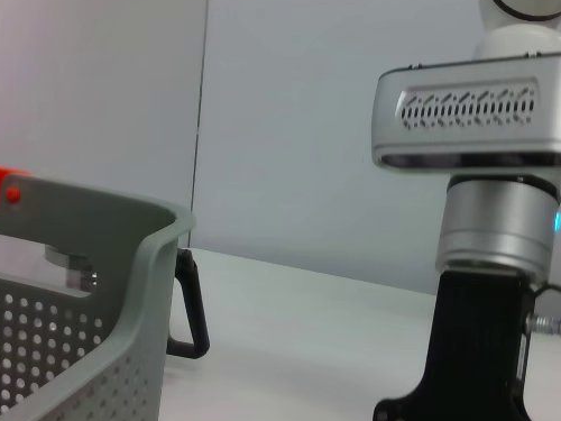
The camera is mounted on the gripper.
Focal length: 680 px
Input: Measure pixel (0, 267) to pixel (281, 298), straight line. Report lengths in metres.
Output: approximately 0.315 metres
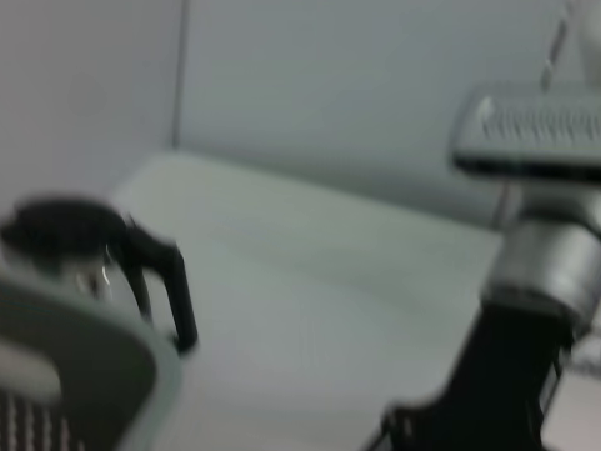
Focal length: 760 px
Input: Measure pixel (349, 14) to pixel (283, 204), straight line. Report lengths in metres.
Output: approximately 0.213 metres
